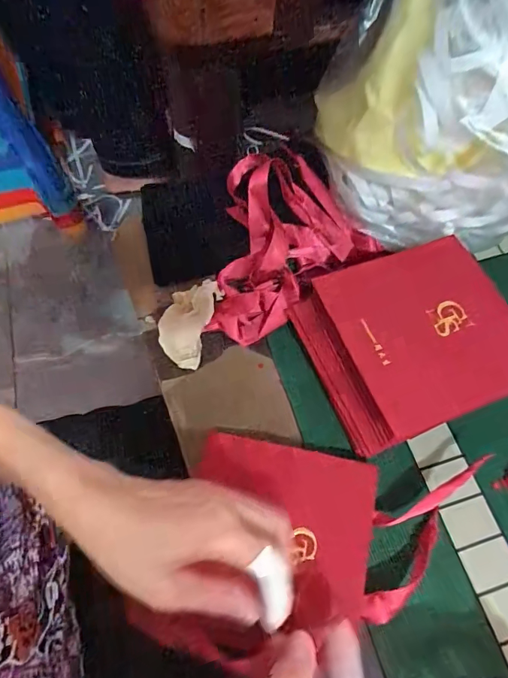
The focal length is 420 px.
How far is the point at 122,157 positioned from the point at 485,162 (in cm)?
91.8

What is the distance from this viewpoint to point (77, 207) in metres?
1.035

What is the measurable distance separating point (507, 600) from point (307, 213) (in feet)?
1.140

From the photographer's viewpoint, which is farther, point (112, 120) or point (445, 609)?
point (112, 120)

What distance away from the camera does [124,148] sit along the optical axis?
1.018m

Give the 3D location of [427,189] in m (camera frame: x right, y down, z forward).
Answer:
(0.142, -0.121, 0.346)

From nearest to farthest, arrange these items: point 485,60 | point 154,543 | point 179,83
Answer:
point 154,543 → point 485,60 → point 179,83

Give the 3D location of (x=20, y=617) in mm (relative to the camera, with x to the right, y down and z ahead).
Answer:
(-202, 241, 367)

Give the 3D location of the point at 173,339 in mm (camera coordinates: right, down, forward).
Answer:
(-73, 0, 386)

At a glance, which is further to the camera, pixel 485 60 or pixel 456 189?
pixel 456 189

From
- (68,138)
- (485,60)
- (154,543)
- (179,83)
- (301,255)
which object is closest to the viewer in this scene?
(154,543)

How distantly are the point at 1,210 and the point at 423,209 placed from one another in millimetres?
929

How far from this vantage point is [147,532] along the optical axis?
0.242 m

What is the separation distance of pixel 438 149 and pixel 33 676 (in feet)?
1.815

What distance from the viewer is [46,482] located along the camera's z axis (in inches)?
10.27

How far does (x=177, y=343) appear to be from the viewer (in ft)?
1.267

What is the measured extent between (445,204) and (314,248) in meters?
0.117

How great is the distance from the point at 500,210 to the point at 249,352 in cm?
24.7

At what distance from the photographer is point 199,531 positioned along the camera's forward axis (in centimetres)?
24.5

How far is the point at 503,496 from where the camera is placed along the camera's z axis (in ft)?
1.120

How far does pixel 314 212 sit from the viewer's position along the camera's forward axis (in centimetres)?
39.9

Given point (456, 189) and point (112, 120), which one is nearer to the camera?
point (456, 189)

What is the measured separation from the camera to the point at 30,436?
28.5 cm
